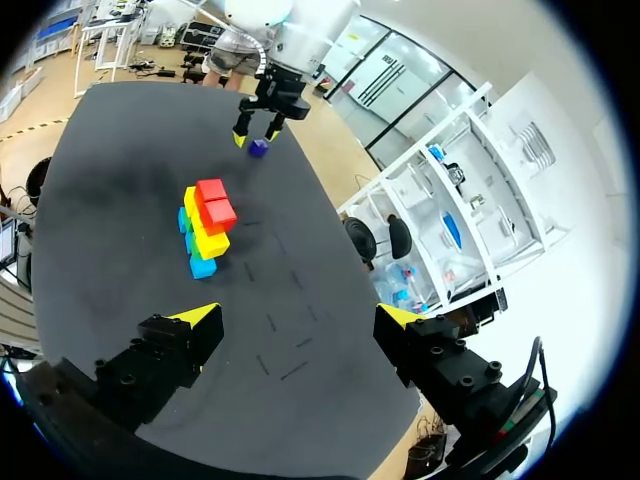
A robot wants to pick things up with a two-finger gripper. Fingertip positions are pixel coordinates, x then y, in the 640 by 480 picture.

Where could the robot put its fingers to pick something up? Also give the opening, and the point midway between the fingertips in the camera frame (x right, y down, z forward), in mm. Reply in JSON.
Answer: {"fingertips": [[246, 144], [267, 156]], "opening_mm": 62, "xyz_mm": [-123, -204, 484]}

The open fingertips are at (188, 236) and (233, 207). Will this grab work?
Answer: Yes

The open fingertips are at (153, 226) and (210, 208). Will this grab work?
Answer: No

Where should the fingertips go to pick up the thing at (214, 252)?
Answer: [[182, 193], [234, 233]]

